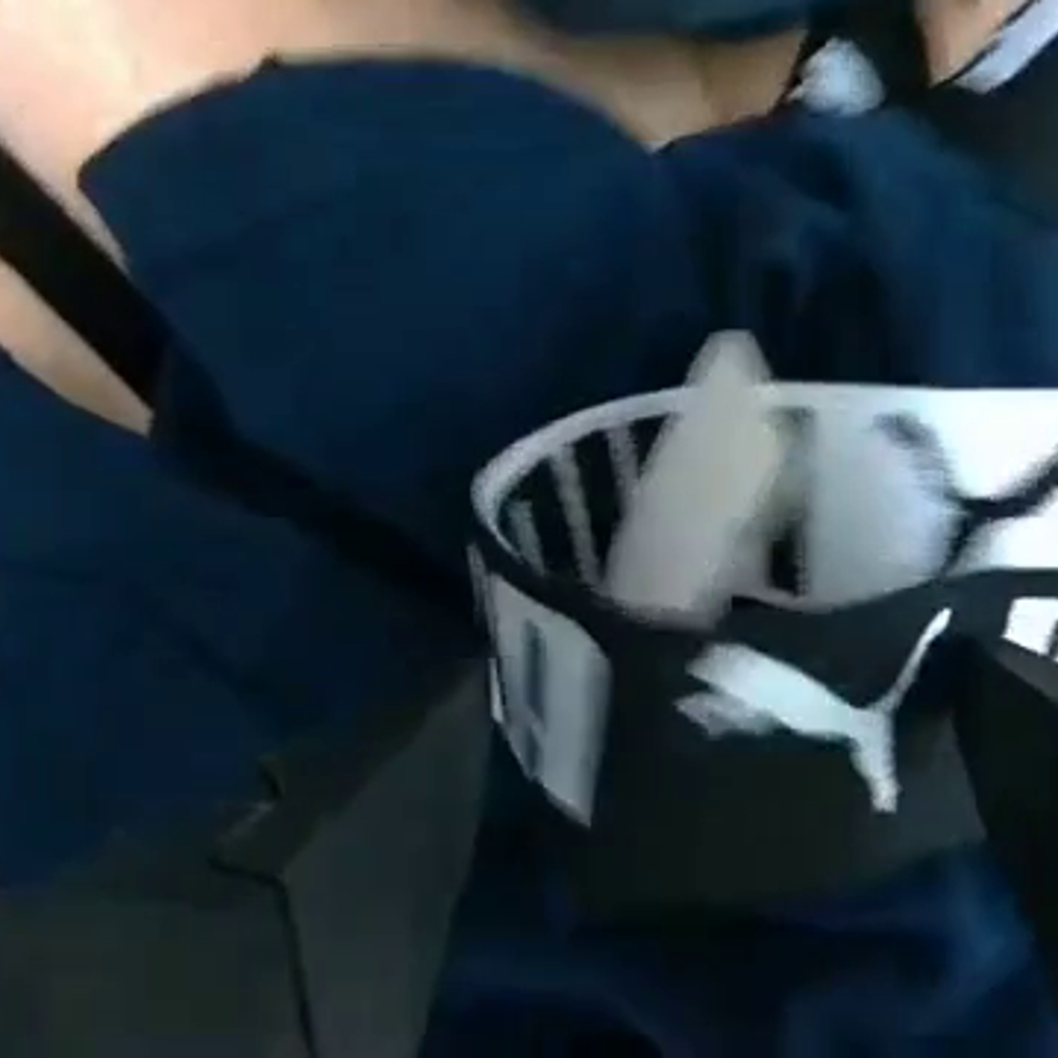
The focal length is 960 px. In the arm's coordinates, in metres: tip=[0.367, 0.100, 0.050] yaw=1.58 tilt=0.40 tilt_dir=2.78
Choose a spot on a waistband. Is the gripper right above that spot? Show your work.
Waistband: at (900, 504)
Where the gripper would land: (747, 693)
Gap right in the image ≈ 0.018 m
Gap up in the image ≈ 0.022 m
Image right, in the arm's axes = (cos(yaw), sin(yaw)) = (cos(1.58), sin(1.58)) = (-0.009, 1.000)
Image up, in the arm's axes = (-sin(yaw), cos(yaw)) = (-1.000, -0.009)
Move = gap right × image right + gap up × image up = 0.018 × (-0.009, 1.000) + 0.022 × (-1.000, -0.009) = (-0.022, 0.018) m
New position = tip + move = (0.367, 0.100) + (-0.022, 0.018) = (0.345, 0.118) m
Distance to move = √((-0.022)² + 0.018²) = 0.028 m
Lined up (within 0.02 m)? 0.028 ≥ 0.02, so no
